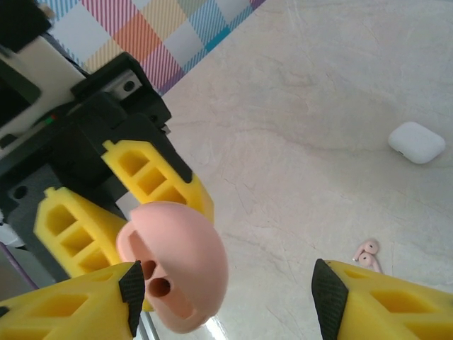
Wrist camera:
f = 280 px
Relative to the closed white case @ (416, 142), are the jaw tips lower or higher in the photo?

Lower.

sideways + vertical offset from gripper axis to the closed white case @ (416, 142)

24.6 centimeters right; 5.1 centimeters down.

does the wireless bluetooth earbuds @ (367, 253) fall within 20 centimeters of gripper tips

No.

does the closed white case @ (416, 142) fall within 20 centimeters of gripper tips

No.

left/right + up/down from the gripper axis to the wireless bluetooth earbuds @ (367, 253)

17.1 centimeters right; 16.4 centimeters down.

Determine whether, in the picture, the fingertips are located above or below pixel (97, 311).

Above.

